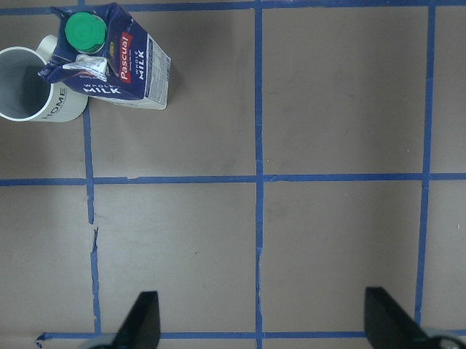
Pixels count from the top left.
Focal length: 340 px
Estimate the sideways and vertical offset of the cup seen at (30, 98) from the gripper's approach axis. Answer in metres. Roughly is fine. left: 0.29 / up: 0.13
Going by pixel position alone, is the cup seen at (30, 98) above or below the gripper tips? above
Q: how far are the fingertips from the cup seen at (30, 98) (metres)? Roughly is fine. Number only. 0.44
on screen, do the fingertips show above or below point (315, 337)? above
